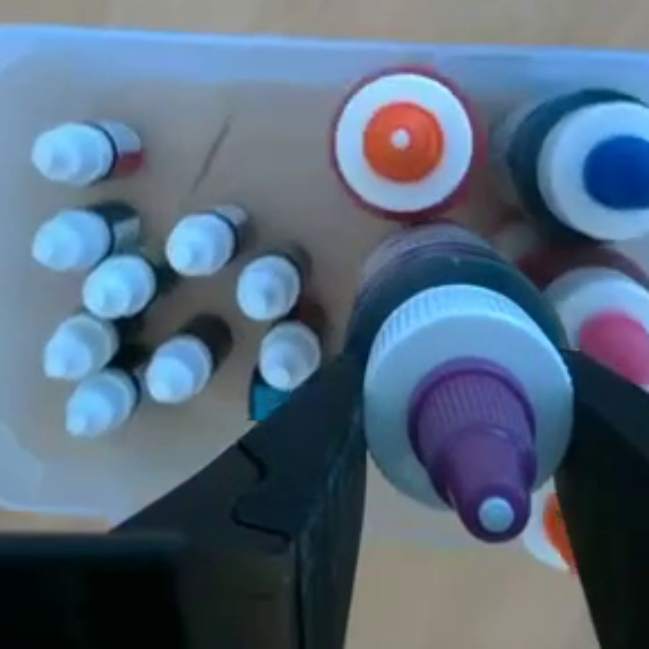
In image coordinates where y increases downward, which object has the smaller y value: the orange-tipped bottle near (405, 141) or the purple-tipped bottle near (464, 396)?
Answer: the orange-tipped bottle
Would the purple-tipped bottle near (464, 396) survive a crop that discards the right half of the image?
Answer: no
